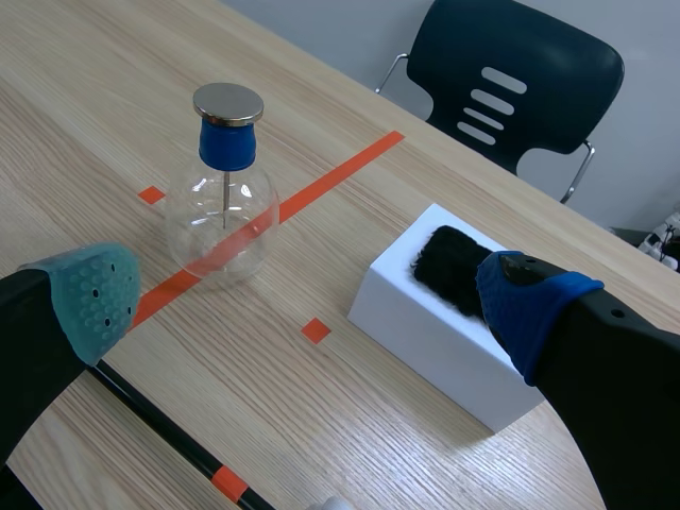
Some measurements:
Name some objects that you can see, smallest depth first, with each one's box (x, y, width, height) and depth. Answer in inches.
black rod: [88, 360, 186, 150]; 9.8 in
white box: [348, 205, 195, 227]; 12.1 in
clear glass jar: [166, 84, 112, 199]; 12.2 in
black plastic chair: [375, 0, 249, 203]; 37.9 in

